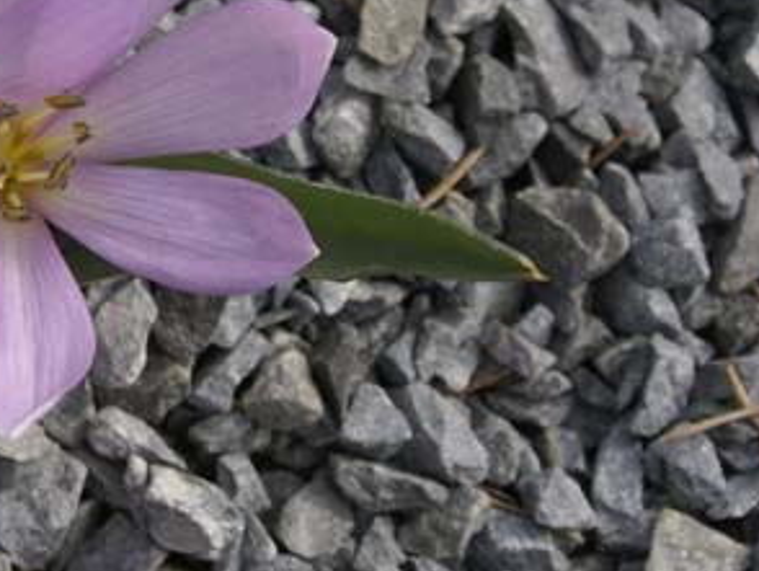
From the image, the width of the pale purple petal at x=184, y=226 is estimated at 1.1 cm.
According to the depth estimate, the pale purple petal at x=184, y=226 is 26.9 cm from the camera.
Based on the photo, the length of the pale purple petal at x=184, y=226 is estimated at 2.7 cm.
